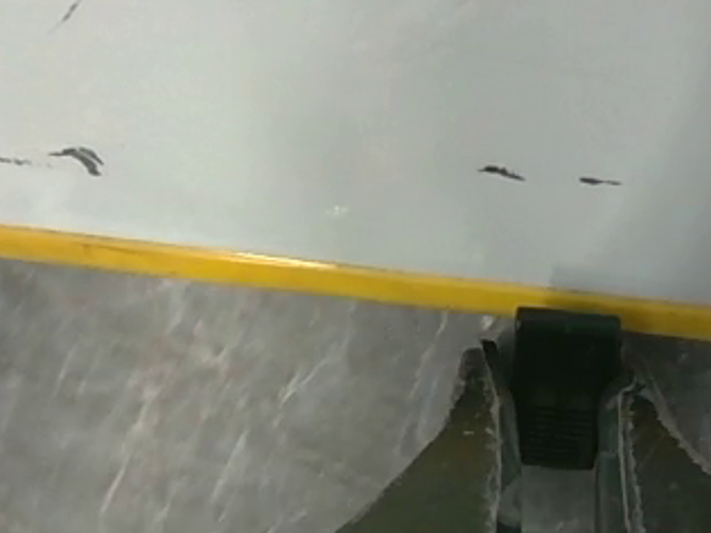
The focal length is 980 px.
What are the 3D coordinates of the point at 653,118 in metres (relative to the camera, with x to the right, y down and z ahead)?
(0.039, -0.019, 0.122)

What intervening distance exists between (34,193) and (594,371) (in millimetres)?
86

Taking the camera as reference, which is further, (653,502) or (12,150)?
(12,150)

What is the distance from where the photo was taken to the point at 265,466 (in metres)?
0.16

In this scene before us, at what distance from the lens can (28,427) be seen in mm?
174

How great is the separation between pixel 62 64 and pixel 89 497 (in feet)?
0.24

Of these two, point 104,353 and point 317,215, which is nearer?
point 317,215

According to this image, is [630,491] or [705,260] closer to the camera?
[630,491]

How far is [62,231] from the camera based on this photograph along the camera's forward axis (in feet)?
0.52

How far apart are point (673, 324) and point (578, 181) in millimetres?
29

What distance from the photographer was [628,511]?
0.273 feet

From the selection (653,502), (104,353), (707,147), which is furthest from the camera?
(104,353)

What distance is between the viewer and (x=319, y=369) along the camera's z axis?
0.16 m

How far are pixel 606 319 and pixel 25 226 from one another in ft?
0.29

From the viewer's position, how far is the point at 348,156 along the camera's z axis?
0.454ft

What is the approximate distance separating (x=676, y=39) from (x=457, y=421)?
2.09 inches

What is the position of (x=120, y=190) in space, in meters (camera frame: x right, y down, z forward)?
(-0.032, -0.011, 0.151)

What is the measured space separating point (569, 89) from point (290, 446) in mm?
75

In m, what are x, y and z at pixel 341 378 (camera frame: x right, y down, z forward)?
(-0.001, 0.018, 0.160)

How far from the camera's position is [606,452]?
3.79 inches

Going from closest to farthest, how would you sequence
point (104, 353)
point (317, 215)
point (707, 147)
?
point (707, 147) → point (317, 215) → point (104, 353)

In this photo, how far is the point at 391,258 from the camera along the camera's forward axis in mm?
148

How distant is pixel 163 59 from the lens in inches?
5.30
